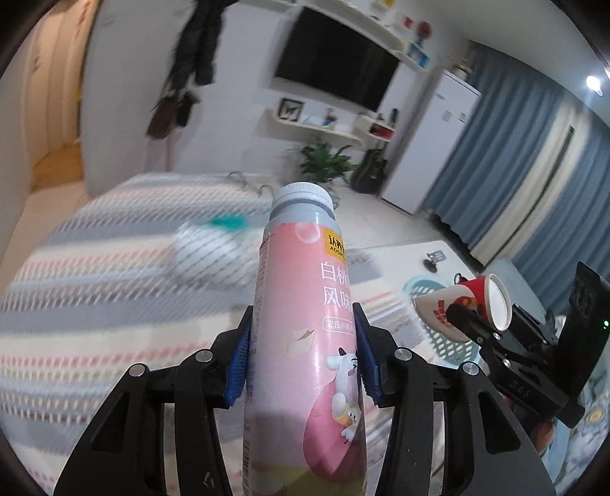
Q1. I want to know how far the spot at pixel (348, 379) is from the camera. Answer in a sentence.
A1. That's 7.7 centimeters.

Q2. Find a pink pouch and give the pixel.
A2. I can't find the pink pouch in this picture.

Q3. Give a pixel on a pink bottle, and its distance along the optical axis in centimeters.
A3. (305, 336), 8.3 centimeters

